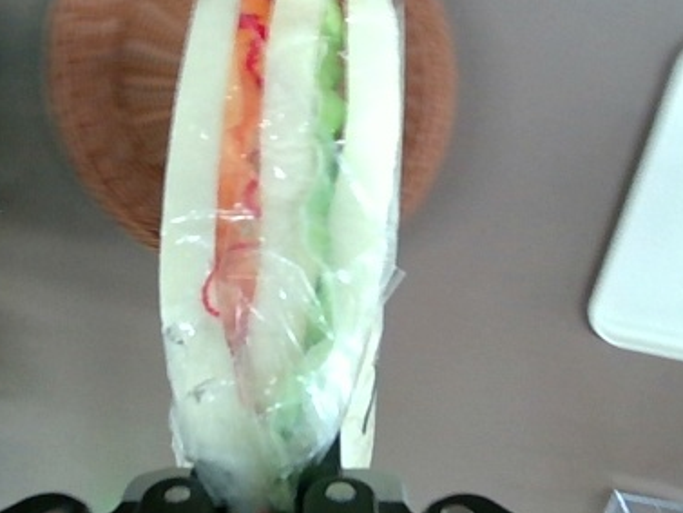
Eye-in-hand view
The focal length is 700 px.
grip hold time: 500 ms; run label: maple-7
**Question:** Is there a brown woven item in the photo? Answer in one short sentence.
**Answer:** Yes, there is a brown woven item.

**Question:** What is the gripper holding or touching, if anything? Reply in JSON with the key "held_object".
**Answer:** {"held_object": "sandwich in clear plastic wrap"}

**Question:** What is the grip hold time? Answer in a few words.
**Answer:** 500 ms

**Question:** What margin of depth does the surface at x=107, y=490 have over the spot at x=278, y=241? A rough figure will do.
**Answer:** around 0.60 meters

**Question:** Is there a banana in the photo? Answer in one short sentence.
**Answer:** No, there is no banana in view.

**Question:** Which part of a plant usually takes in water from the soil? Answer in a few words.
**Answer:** The roots

